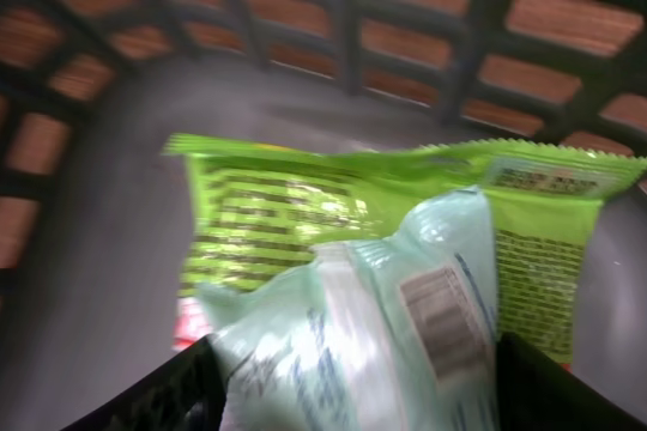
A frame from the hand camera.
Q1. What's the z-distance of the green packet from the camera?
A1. 10.7cm

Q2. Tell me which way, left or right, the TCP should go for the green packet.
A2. left

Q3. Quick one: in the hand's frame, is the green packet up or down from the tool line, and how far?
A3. up: 2.9cm

